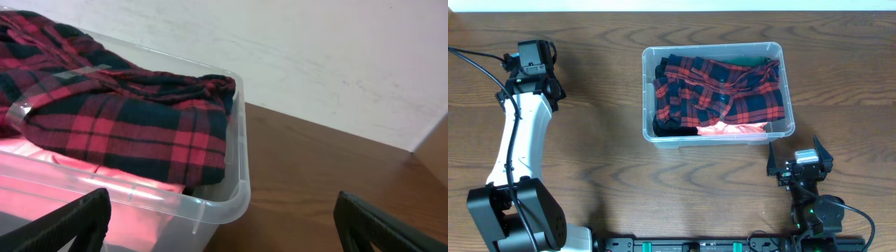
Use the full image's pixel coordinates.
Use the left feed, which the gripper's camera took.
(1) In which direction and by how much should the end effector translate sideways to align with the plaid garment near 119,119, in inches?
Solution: left: 3.3 in
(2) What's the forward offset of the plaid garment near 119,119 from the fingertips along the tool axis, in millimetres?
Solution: 99 mm
